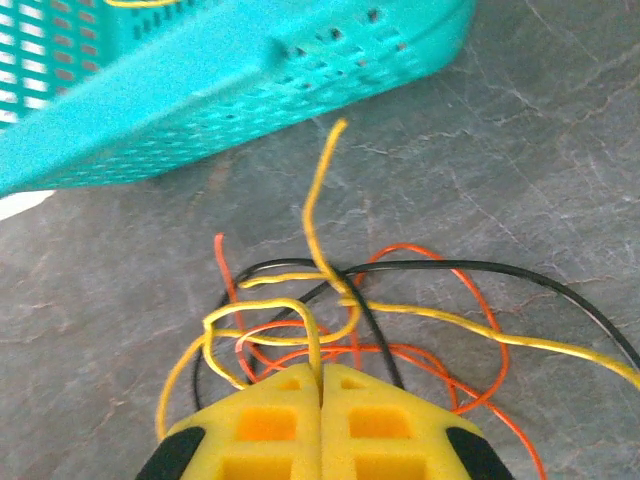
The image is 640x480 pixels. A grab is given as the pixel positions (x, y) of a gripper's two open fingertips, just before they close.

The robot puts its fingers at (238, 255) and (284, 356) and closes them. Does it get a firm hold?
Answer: Yes

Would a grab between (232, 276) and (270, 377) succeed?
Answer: Yes

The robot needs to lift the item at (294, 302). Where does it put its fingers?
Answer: [[235, 273], [274, 380]]

